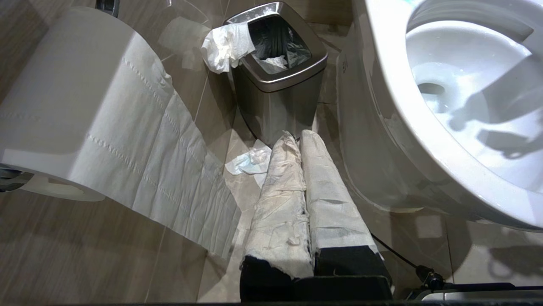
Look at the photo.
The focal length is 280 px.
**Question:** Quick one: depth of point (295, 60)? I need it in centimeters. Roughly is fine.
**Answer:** Depth: 70cm.

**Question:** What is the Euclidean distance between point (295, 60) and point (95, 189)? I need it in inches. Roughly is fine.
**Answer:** Estimated: 25in.

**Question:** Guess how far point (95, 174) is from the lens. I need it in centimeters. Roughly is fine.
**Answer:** It's about 15cm away.

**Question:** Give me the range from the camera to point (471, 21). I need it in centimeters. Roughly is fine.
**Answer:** Estimated at 53cm.

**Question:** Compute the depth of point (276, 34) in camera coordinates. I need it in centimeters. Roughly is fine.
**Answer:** The depth is 70cm.

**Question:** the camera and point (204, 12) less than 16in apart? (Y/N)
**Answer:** N

